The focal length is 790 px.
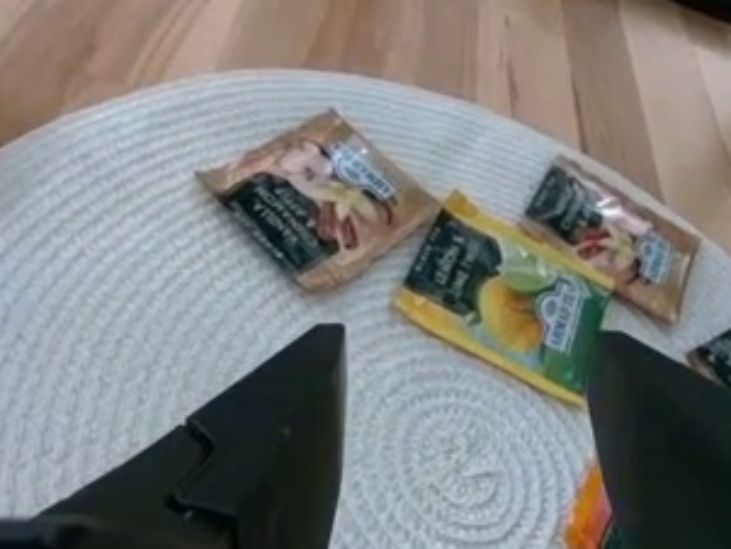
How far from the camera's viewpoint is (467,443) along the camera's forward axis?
254 mm

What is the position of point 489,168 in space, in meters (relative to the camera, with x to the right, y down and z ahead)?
(0.056, -0.047, 0.346)

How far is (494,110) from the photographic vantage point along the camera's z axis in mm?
379

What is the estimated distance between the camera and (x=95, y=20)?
0.330 meters

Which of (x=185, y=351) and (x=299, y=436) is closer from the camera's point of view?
(x=299, y=436)

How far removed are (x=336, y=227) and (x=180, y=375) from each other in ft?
0.269

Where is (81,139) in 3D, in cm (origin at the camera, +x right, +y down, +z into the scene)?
(-10.1, -4.8, 28.4)

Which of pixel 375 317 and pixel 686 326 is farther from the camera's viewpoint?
pixel 686 326

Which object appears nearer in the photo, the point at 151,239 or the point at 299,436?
the point at 299,436

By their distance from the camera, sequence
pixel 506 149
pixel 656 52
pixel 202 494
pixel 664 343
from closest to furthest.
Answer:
pixel 202 494 < pixel 664 343 < pixel 506 149 < pixel 656 52

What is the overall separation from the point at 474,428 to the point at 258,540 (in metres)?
0.202

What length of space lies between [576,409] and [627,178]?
149 millimetres

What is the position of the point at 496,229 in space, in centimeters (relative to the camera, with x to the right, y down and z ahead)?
(5.3, -1.8, 31.4)

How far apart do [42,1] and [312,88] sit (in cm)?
11.6

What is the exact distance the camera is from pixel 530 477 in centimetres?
25.3

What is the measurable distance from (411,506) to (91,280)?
0.120 meters

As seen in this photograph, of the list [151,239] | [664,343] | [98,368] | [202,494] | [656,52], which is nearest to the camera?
[202,494]

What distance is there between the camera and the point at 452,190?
31.6 centimetres

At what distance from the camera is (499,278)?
0.297 m

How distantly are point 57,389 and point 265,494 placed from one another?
0.582ft

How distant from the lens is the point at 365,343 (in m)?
0.267

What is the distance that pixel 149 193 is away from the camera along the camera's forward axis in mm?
279

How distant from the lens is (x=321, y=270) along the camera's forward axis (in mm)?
276
